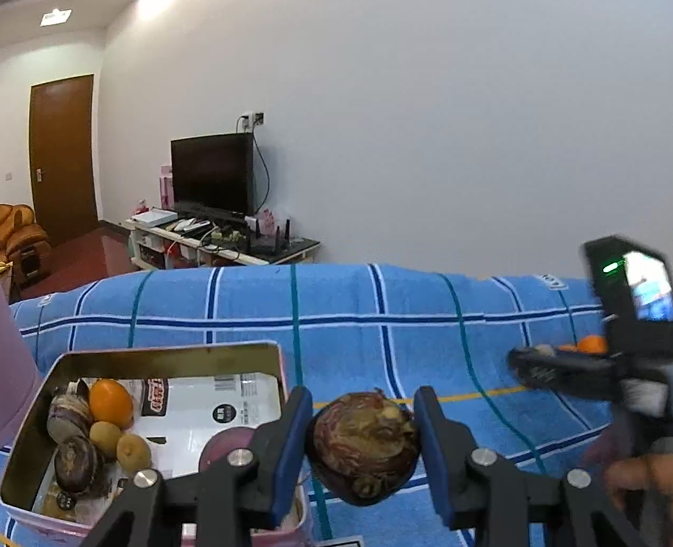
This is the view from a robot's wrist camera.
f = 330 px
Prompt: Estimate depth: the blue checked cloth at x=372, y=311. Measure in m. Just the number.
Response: 0.295

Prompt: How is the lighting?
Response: Bright, even indoor light

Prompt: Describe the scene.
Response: A gripper holds a dark, round, brownish object over a blue checked cloth, next to an open tin with an orange fruit and other round items inside. On the right, a hand is by another dark device with a lit screen. A TV on a cluttered stand, a brown door and a brown leather seat are in the background.

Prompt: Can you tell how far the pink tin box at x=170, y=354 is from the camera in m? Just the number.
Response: 0.226

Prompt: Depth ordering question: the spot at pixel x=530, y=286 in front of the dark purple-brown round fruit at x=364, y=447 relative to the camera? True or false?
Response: False

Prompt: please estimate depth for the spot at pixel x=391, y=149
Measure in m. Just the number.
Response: 1.288

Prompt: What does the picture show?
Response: A gripper holding a round, dark brownish object above a blue checked cloth beside an open tin of small items in a room with a TV.

